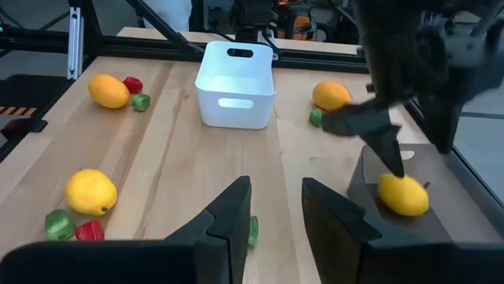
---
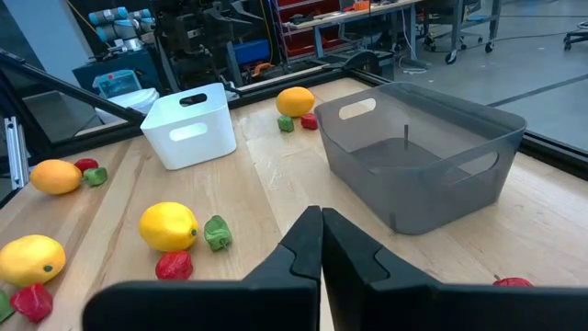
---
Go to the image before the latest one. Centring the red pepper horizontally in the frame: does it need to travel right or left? right
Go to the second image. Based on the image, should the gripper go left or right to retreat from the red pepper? right
